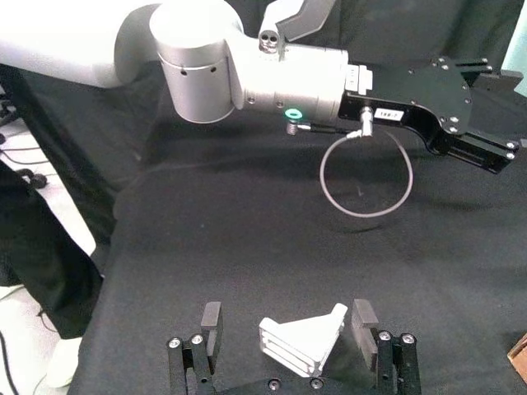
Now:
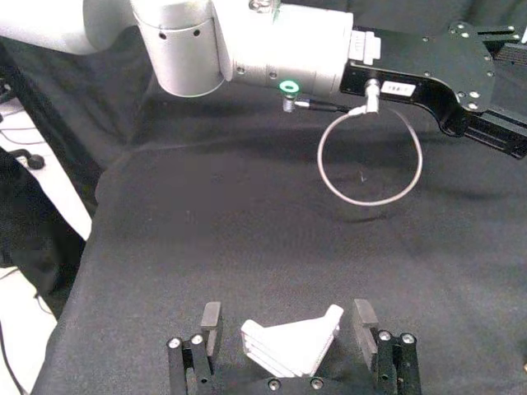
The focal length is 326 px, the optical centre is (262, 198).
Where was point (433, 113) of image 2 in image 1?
[420, 135]
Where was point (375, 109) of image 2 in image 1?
[370, 133]
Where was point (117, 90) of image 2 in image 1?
[122, 112]
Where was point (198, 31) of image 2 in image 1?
[215, 68]
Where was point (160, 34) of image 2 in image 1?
[182, 71]
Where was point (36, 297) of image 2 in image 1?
[40, 315]
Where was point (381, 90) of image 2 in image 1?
[374, 115]
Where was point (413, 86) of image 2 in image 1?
[402, 112]
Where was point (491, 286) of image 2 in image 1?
[477, 287]
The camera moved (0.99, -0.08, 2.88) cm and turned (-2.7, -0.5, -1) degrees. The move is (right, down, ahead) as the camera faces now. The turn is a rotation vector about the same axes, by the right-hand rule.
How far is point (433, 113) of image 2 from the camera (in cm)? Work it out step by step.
Same point in image 1: (420, 135)
Lens distortion: small
With the camera's turn undone = (420, 135) rotated by (2.7, 0.5, 1) degrees = (426, 121)
Disparity in y = 121 - 113 = 8 px, too small to triangulate
Depth by eye ≈ 22.2 cm
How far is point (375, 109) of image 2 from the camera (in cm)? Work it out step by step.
Same point in image 1: (370, 133)
Lens distortion: small
With the camera's turn undone = (370, 133) rotated by (2.7, 0.5, 1) degrees = (376, 119)
Disparity in y = 119 - 109 = 10 px
Pixels from centre = 119 - 198 = -79 px
Depth = (focal length × move down - pixels from centre × move ahead) / disparity = (326 × (-0.08) - (-79) × 2.88) / 10 = (-26.08 - (-227.52)) / 10 = 201.44 / 10 = 20.1 cm
